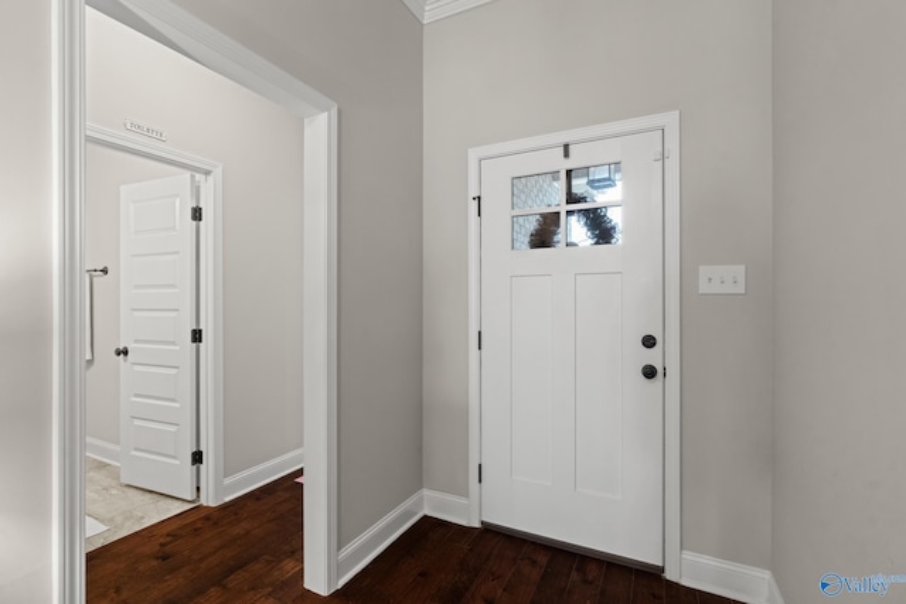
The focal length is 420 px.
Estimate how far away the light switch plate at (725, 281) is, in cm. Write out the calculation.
Edges: (698, 279), (745, 279)
Actual span ≈ 20.9 cm
Span in pixels = 745 - 698 = 47 px
Depth = focal length * actual span / span in pixels = 420 * 20.9 / 47 = 186.8 cm
